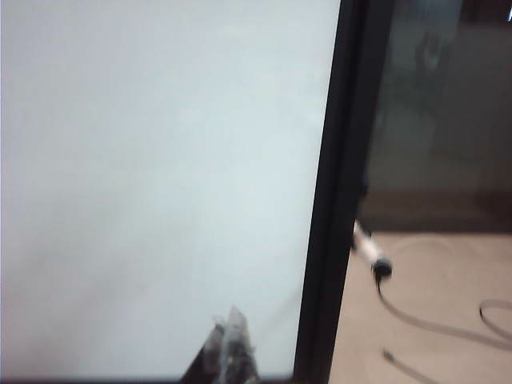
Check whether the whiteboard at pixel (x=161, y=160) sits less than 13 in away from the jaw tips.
Yes.

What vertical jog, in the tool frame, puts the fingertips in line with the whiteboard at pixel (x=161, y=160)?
2.2 in down.

